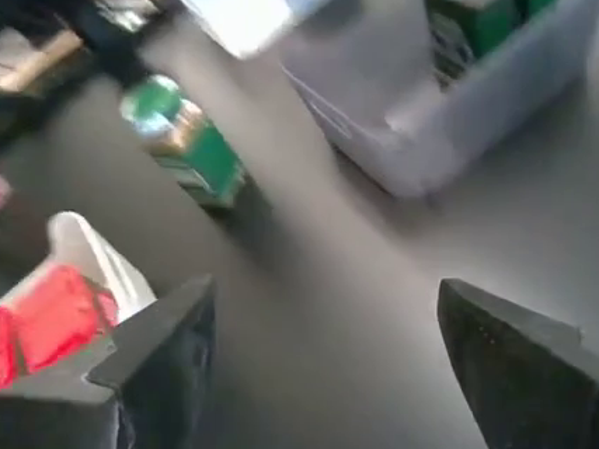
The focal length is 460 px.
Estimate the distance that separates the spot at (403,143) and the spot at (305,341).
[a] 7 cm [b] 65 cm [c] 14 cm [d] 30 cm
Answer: c
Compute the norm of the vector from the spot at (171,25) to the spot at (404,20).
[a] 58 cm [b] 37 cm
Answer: b
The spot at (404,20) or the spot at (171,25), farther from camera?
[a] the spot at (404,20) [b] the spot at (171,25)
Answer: b
